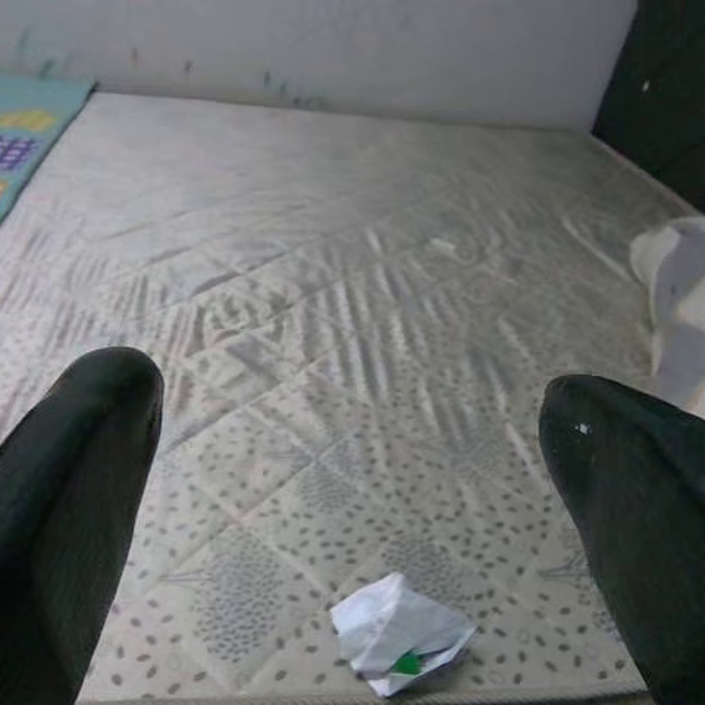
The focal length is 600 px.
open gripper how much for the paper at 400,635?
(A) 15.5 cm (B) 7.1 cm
B
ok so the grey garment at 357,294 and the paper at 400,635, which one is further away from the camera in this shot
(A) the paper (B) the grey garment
B
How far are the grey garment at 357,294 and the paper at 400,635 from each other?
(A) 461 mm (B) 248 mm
A
